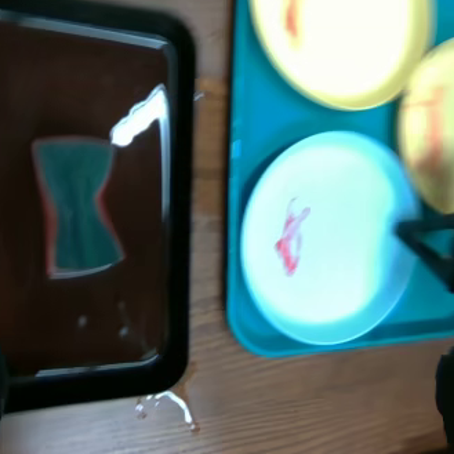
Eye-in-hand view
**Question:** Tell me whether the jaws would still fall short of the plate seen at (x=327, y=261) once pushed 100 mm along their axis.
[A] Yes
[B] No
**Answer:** A

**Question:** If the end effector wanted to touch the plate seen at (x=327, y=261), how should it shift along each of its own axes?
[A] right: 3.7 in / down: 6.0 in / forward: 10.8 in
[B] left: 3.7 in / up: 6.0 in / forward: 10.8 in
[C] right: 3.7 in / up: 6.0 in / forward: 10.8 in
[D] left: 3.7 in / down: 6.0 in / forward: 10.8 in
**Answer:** A

